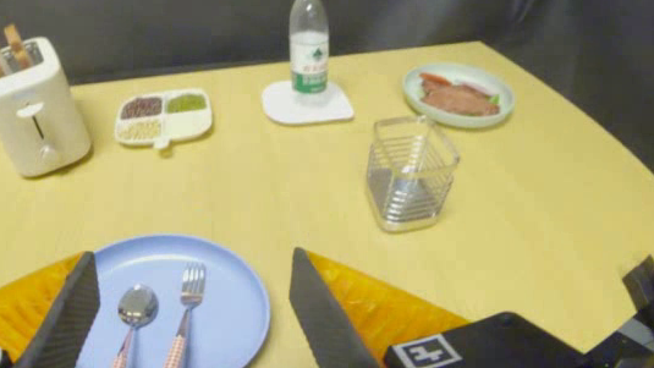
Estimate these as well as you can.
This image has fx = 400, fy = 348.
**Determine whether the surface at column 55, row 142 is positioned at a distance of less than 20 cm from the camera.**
no

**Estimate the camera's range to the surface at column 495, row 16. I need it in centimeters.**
about 92 cm

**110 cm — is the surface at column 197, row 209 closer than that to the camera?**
yes

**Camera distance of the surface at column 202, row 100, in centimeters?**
about 67 cm

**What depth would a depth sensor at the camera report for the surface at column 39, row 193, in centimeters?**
about 47 cm

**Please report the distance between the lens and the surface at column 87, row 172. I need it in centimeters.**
about 52 cm

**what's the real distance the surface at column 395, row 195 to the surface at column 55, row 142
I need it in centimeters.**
about 47 cm

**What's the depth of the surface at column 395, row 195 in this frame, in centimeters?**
about 43 cm

